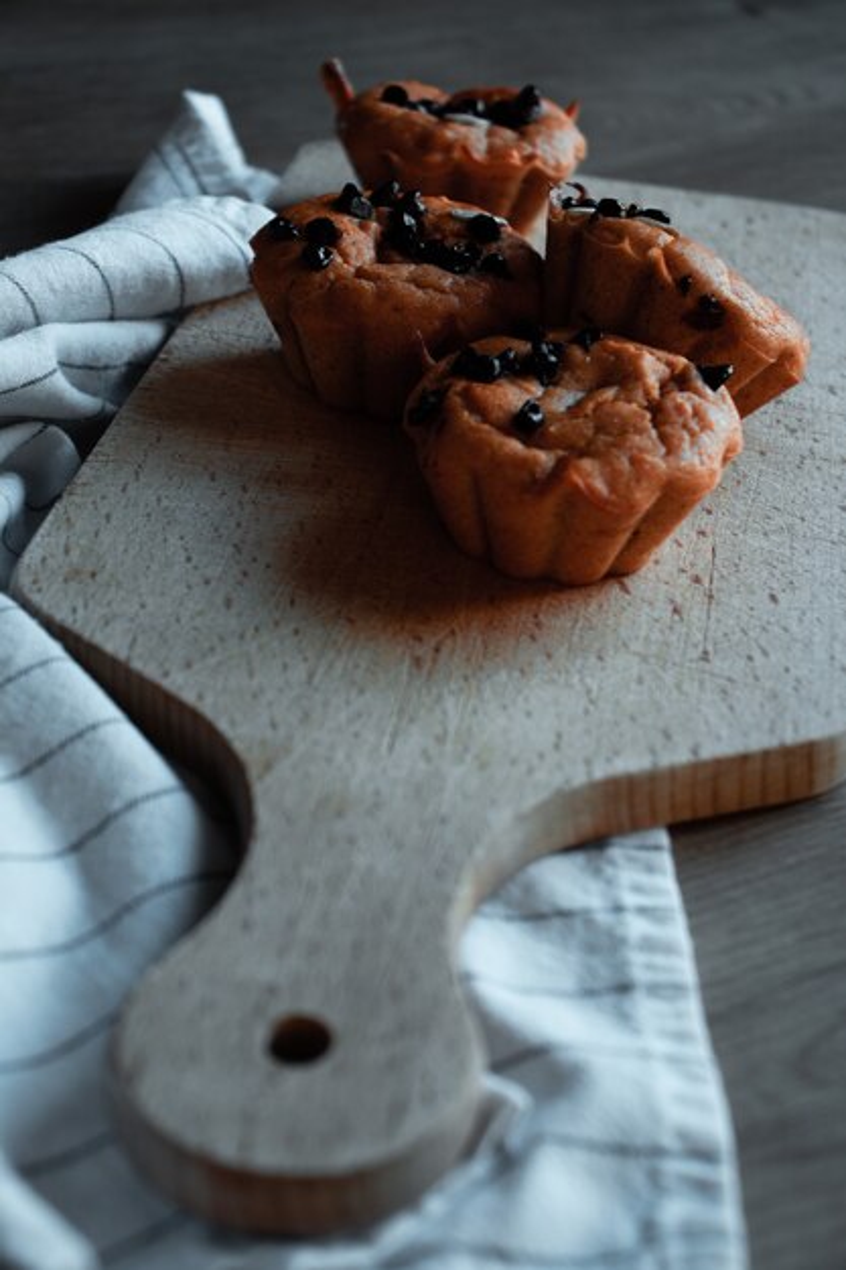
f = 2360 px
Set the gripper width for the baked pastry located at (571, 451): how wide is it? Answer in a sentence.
Edge to edge, the baked pastry located at (571, 451) spans 0.072 m.
